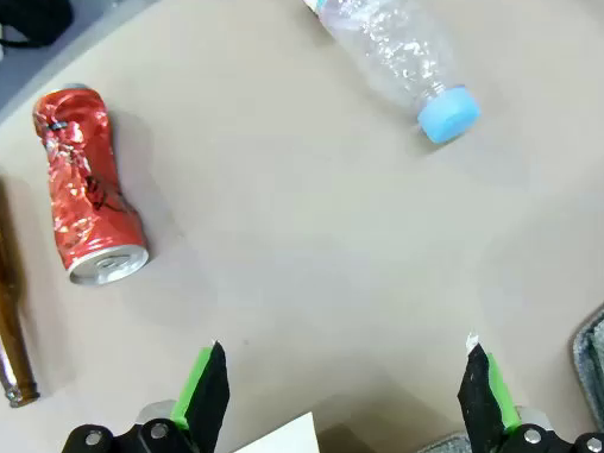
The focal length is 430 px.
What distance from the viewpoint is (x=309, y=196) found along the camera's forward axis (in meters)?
0.249

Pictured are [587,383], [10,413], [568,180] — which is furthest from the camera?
[10,413]

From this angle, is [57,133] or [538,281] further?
[57,133]

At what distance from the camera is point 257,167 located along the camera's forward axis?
0.257m

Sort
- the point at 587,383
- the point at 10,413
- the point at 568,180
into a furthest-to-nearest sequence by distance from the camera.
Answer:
1. the point at 10,413
2. the point at 568,180
3. the point at 587,383

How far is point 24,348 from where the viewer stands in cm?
25.3

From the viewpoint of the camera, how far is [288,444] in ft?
0.668

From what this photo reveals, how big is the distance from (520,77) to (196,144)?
209 millimetres

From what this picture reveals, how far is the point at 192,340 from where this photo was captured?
24.9 centimetres

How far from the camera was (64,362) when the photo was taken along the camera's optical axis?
0.265 m

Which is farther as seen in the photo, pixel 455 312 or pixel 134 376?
pixel 134 376

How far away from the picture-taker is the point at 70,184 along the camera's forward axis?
23.3 centimetres

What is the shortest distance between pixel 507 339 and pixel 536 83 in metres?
0.158

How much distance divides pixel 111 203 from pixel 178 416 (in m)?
0.167

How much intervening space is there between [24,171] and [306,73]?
23.6 centimetres

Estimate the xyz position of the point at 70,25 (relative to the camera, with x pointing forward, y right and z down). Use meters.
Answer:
(1.399, -0.905, -0.802)

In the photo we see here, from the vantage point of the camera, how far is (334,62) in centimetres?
25.9

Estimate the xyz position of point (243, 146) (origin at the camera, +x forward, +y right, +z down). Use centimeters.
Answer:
(26.1, -3.6, -4.9)

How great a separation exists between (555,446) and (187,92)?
0.279 m

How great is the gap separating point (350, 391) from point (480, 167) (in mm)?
148

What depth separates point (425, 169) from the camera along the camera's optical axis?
23.9 cm

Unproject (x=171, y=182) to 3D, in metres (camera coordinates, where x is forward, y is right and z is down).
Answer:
(0.267, -0.083, -0.029)

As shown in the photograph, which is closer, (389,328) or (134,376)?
(389,328)
